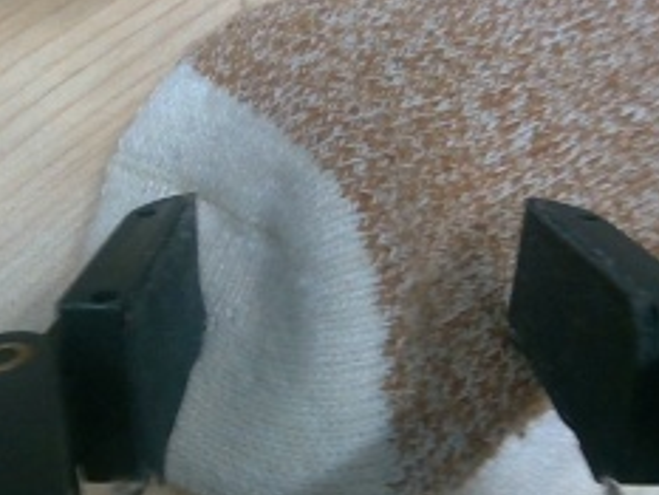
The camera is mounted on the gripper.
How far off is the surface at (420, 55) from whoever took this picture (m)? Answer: 0.120 m, roughly.
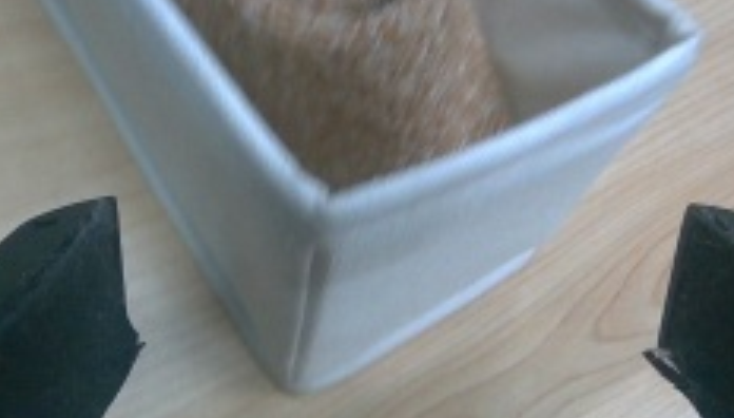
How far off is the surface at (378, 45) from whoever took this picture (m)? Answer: 0.146 m, roughly.
